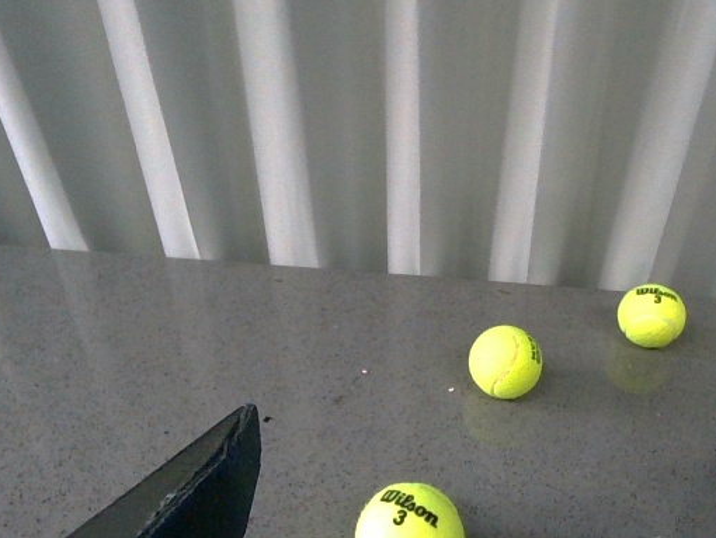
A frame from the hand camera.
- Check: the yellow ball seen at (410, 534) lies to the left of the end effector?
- Yes.
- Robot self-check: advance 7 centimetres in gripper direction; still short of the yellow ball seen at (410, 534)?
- Yes.
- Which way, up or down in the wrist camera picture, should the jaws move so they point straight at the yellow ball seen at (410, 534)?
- Down.
